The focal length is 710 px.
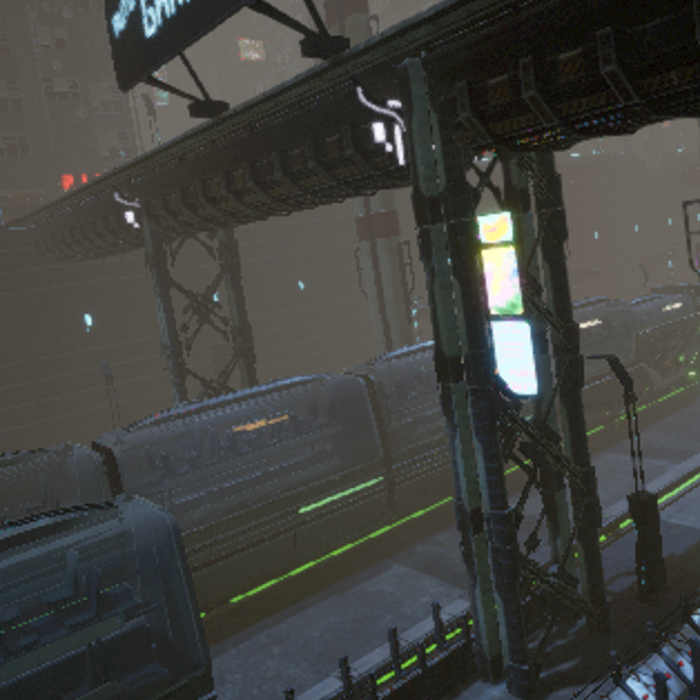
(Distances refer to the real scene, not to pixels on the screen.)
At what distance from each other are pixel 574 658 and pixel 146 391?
27117 millimetres

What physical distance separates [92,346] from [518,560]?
27673mm

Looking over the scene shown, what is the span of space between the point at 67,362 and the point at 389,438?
1851cm

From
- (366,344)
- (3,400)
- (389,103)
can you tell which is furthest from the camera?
(366,344)

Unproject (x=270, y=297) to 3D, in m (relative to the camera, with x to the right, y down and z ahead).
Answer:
(-4.36, -3.10, 41.09)

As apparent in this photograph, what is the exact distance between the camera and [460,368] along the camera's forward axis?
44.1 feet

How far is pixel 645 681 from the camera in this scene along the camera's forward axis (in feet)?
41.0

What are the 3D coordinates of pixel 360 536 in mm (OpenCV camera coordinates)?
(438, 6209, 24494)

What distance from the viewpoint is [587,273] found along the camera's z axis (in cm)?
5345

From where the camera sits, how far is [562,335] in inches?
549

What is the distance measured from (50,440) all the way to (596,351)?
2614 cm

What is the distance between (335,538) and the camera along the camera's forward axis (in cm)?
2243

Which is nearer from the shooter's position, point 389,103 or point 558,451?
point 389,103

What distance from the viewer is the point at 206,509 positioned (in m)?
20.0

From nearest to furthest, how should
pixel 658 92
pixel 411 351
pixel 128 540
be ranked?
pixel 658 92 < pixel 128 540 < pixel 411 351

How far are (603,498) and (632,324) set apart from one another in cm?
1382

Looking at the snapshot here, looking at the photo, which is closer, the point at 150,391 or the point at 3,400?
the point at 3,400

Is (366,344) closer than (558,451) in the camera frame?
No

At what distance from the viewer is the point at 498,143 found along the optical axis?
1144 centimetres

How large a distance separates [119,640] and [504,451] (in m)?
8.28

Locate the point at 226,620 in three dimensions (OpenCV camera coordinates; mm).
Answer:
(-3420, 7641, 21132)

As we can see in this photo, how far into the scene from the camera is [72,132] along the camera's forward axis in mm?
43570

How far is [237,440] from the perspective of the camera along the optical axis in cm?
2289
